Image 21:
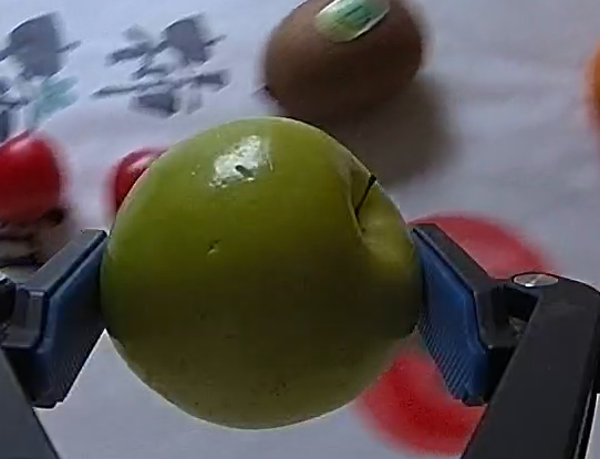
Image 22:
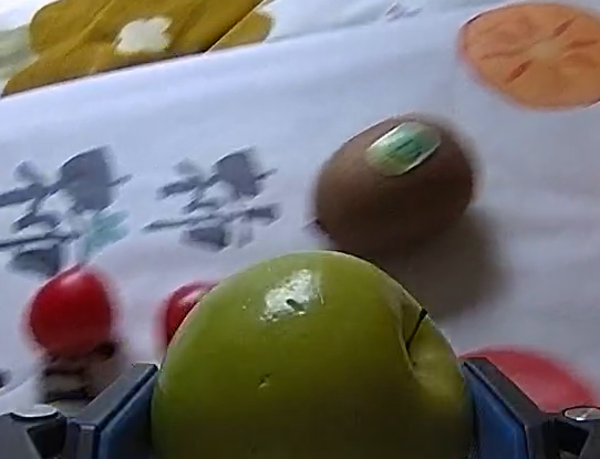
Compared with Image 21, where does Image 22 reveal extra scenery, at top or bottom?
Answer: top
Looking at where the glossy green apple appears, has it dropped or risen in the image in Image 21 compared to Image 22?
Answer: risen
